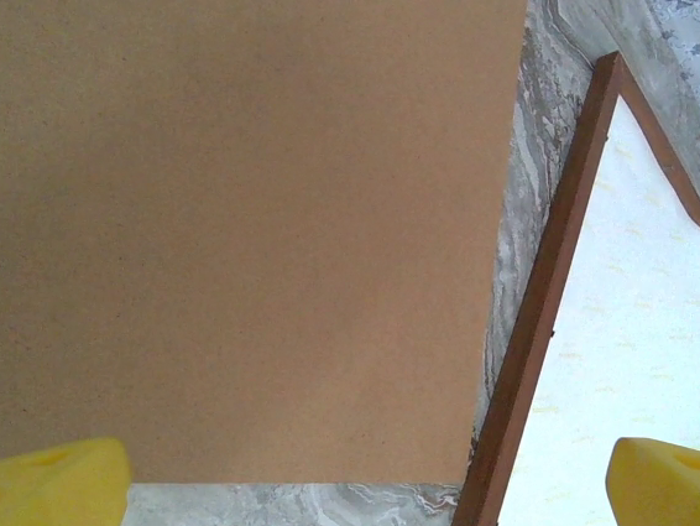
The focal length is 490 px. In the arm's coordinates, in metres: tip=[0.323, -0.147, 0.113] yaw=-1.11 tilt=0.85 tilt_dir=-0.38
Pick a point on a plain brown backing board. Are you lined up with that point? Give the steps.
Plain brown backing board: at (233, 189)
Where the gripper would land if it went straight down: (187, 401)
Error right in the picture ≈ 0.014 m
Error up in the picture ≈ 0.076 m
Picture right, in the arm's axes = (cos(yaw), sin(yaw)) = (cos(-1.11), sin(-1.11)) = (0.445, -0.896)
Picture up, in the arm's axes = (-sin(yaw), cos(yaw)) = (0.896, 0.445)
Move = error right * picture right + error up * picture up = 0.014 * (0.445, -0.896) + 0.076 * (0.896, 0.445) = (0.074, 0.021) m
Goal = tip + move = (0.323, -0.147) + (0.074, 0.021) = (0.397, -0.126) m
Distance to move = sqrt(0.074^2 + 0.021^2) = 0.077 m
Lined up (within 0.02 m)? 0.077 >= 0.02, so no
